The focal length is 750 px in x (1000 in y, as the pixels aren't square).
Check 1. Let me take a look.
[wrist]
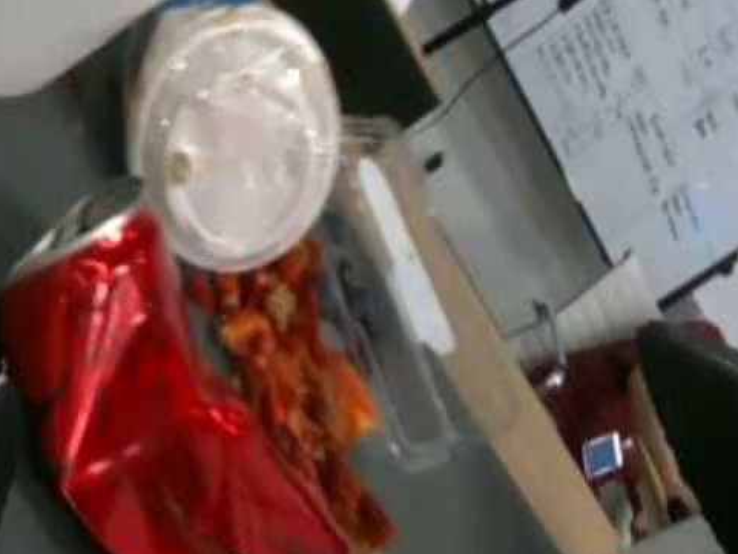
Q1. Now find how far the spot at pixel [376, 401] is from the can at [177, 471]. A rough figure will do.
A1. ~0.19 meters.

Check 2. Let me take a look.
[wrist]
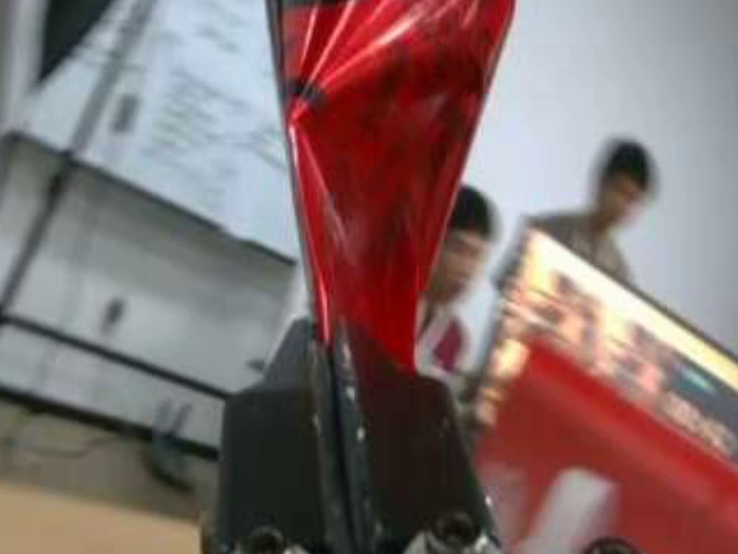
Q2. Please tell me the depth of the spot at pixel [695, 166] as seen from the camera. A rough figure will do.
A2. ~4.42 meters.

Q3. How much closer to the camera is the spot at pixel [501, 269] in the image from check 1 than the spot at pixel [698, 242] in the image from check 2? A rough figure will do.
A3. 1.44 meters.

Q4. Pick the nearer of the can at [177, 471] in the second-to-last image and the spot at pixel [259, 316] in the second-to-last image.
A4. The can at [177, 471] in the second-to-last image.

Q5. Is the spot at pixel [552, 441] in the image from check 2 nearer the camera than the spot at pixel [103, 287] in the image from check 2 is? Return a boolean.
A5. True

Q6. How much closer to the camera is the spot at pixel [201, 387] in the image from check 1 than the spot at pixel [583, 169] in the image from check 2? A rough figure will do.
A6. 3.68 meters.

